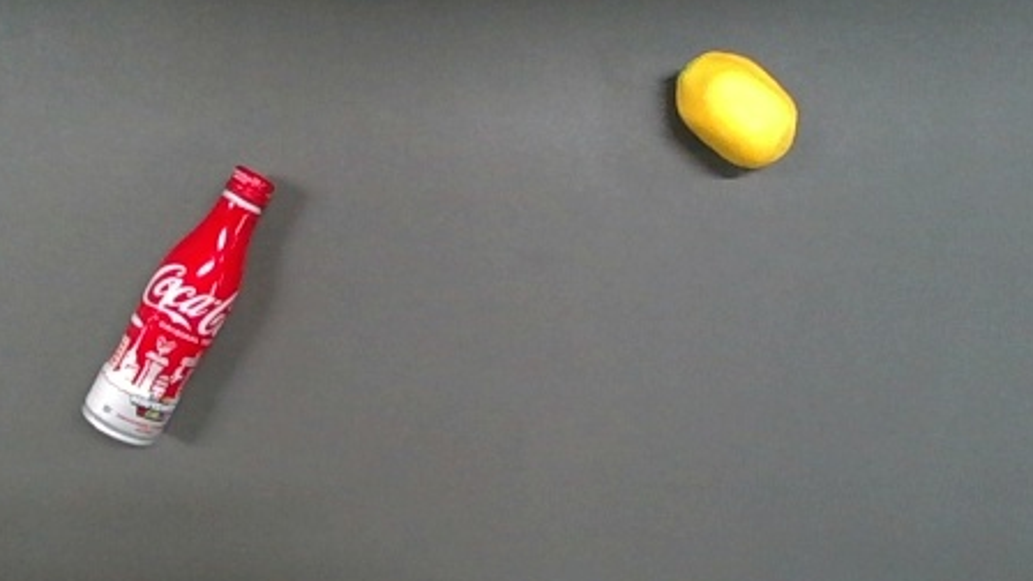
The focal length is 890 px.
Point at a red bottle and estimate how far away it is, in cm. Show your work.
Position in the image: (187, 298)
Endpoints: (112, 434), (257, 174)
Span in the image = sqrt((257 - 112)**2 + (434 - 174)**2) = 298 px
Real span ~ 18.8 cm
Depth = focal length * real span / span in the image = 890 * 18.8 / 298 = 56.1 cm
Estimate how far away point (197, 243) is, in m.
0.556
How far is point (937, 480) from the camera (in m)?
0.601
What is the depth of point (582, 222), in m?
0.585
